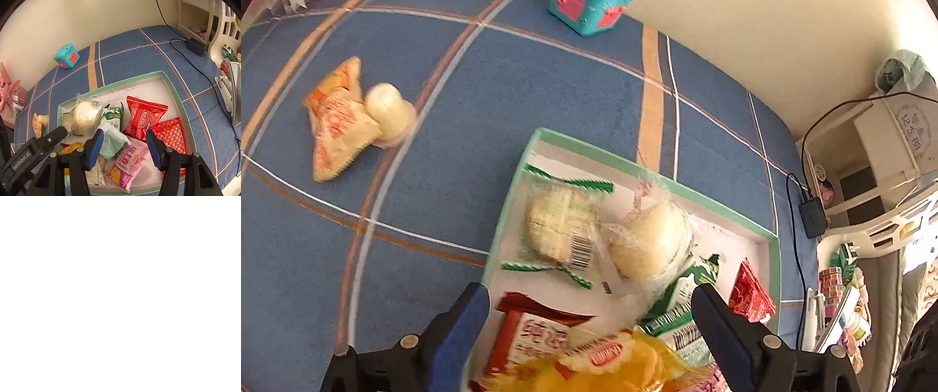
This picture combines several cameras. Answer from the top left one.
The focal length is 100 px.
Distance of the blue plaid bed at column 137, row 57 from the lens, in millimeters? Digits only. 270
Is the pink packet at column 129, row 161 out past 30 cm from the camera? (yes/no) No
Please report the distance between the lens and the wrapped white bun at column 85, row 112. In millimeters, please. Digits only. 180
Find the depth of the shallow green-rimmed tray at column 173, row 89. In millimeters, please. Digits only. 175
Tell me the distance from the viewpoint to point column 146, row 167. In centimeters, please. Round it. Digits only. 14
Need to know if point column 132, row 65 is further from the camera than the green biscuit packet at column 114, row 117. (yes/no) Yes
